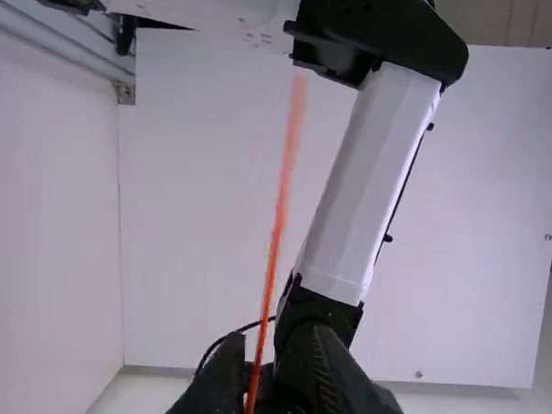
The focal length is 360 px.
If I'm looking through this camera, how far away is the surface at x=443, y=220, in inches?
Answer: It's roughly 31.6 in from the lens.
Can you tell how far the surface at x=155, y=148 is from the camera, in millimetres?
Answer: It's roughly 796 mm from the lens.
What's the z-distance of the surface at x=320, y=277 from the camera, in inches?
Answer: The camera is 10.7 in from the surface at x=320, y=277.
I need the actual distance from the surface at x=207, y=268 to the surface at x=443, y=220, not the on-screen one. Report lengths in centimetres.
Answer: About 54.5 cm.
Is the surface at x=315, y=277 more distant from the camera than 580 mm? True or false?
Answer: false
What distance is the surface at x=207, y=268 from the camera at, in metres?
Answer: Close to 0.832 m.
